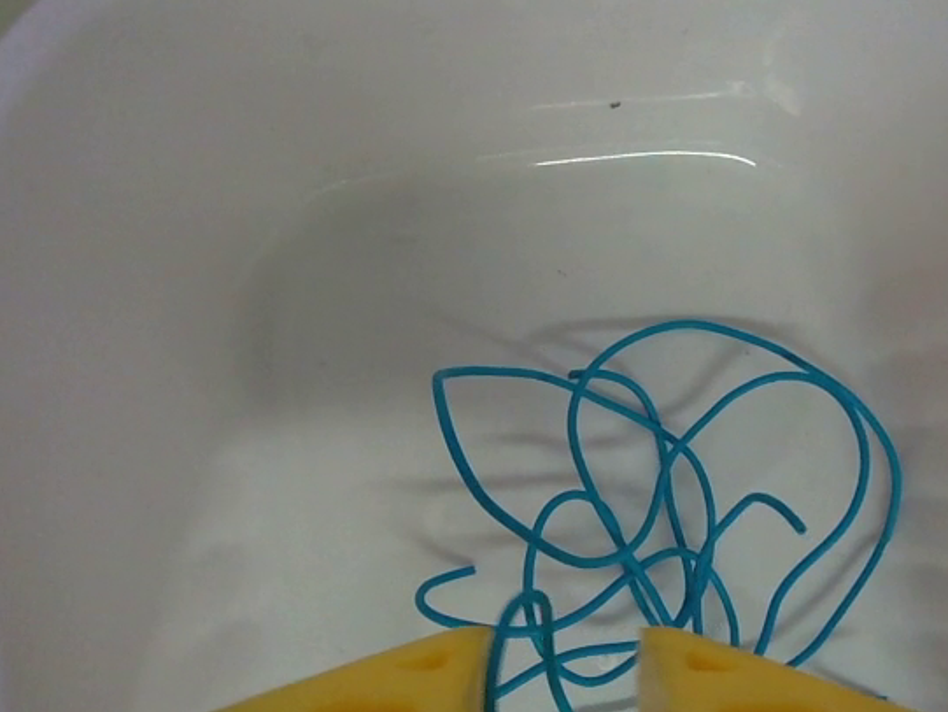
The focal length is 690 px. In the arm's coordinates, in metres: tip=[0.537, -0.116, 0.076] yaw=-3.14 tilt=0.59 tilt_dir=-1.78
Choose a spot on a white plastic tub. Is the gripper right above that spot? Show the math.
White plastic tub: at (866, 174)
Where the gripper would land: (531, 559)
Error right in the picture ~ 0.063 m
Error up in the picture ~ 0.078 m
Picture right, in the arm's axes = (cos(yaw), sin(yaw)) = (cos(-3.14), sin(-3.14)) = (-1.000, -0.002)
Picture up, in the arm's axes = (-sin(yaw), cos(yaw)) = (0.002, -1.000)
Move = error right * picture right + error up * picture up = 0.063 * (-1.000, -0.002) + 0.078 * (0.002, -1.000) = (-0.063, -0.078) m
Target = tip + move = (0.537, -0.116) + (-0.063, -0.078) = (0.474, -0.194) m
Distance to move = sqrt((-0.063)**2 + (-0.078)**2) = 0.100 m
Lined up (within 0.02 m)? 0.100 >= 0.02, so no
